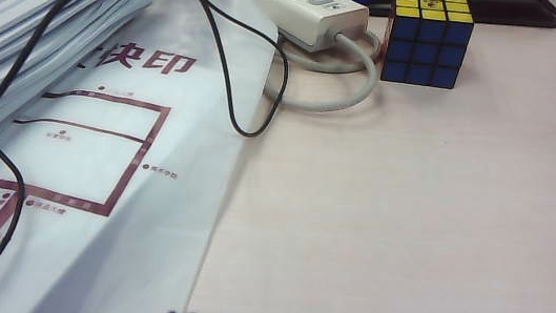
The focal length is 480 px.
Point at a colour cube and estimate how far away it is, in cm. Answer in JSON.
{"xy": [431, 24], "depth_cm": 36.2}
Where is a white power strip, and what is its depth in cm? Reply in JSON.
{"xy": [309, 14], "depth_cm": 40.4}
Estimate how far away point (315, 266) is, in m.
0.252
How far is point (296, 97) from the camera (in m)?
0.380
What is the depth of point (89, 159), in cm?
27.6
